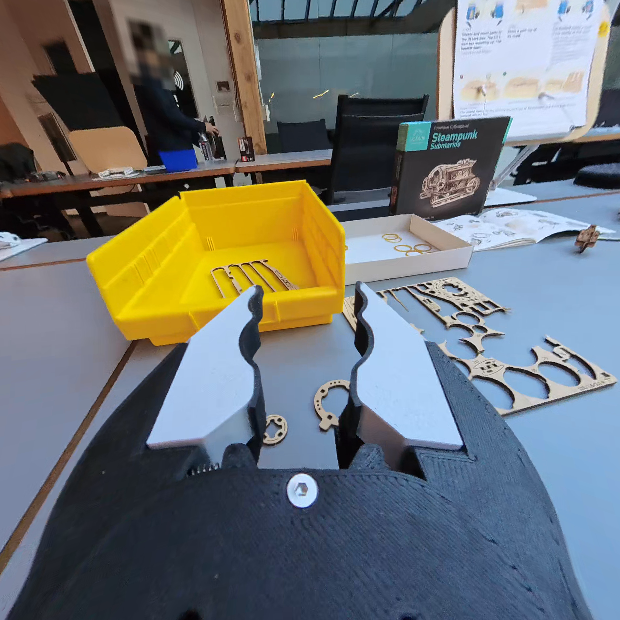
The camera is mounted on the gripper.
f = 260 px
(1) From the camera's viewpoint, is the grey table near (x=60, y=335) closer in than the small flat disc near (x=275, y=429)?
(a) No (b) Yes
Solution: a
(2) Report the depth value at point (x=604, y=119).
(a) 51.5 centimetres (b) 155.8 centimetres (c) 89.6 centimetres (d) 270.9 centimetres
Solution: d
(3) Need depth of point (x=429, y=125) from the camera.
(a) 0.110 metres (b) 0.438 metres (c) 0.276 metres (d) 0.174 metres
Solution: b
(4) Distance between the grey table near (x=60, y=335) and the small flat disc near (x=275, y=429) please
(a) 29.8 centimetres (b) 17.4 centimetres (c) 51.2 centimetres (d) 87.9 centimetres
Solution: a
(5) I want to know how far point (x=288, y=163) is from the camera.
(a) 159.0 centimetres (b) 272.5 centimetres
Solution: a
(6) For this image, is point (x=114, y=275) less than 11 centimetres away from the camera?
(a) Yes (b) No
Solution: b
